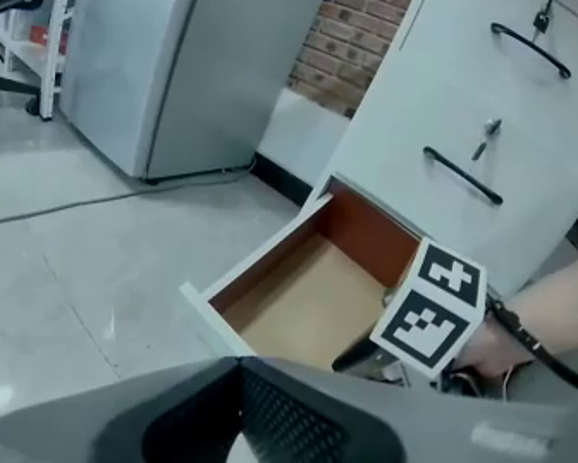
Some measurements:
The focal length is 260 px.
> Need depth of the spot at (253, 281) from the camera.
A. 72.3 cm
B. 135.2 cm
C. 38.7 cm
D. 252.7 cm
C
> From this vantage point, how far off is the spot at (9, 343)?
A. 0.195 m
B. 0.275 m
A
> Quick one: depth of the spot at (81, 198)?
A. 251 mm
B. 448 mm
B
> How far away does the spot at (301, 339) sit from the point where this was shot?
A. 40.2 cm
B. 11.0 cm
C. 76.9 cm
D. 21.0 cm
A
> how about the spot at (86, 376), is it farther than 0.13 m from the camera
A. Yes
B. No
A
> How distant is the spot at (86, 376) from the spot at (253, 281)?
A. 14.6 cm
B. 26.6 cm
B
